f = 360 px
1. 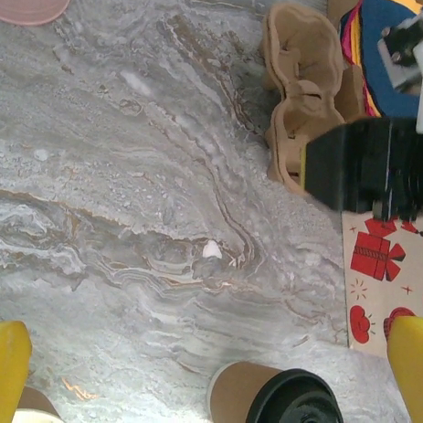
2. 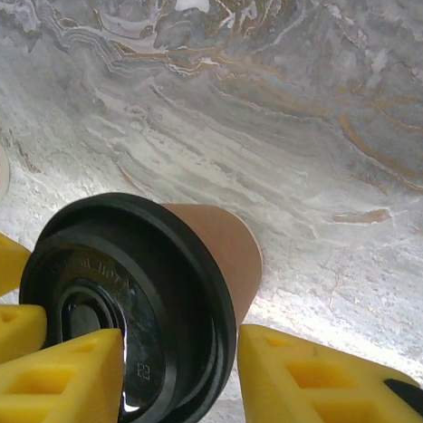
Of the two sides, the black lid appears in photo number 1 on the right.
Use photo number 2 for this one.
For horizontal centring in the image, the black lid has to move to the right.
